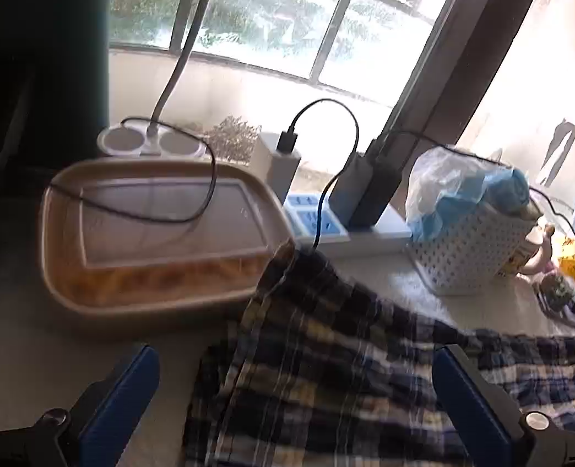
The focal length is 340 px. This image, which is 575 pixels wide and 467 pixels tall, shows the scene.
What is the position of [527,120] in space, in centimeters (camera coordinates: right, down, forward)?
(135.8, -66.8, 150.3)

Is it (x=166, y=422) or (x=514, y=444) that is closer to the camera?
(x=514, y=444)

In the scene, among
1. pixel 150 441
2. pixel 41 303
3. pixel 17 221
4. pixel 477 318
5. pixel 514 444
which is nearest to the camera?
pixel 514 444

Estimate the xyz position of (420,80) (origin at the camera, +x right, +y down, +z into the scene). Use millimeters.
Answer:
(161, -190, 363)

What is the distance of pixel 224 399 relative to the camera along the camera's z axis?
6.98 inches

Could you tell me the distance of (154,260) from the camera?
7.30 inches

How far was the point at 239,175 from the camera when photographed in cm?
26.6

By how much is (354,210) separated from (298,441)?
215 millimetres

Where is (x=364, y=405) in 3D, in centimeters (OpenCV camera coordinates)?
(5.0, 11.2, 19.6)

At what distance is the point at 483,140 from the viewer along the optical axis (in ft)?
5.86

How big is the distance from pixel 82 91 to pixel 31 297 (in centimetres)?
15.2

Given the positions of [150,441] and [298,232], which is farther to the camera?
[298,232]

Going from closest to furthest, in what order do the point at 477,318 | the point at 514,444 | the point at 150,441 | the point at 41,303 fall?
the point at 514,444 < the point at 150,441 < the point at 41,303 < the point at 477,318

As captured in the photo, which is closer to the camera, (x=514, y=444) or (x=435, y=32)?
(x=514, y=444)

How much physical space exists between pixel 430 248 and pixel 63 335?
1.133 ft

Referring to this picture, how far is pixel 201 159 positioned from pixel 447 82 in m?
0.29

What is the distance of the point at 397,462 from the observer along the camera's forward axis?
0.564 ft

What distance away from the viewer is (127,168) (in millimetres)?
220

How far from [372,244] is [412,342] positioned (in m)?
0.12

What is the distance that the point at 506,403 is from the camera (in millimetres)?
70

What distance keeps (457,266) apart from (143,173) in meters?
0.30

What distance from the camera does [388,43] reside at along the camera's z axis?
5.132ft

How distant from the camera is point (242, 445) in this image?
0.16m
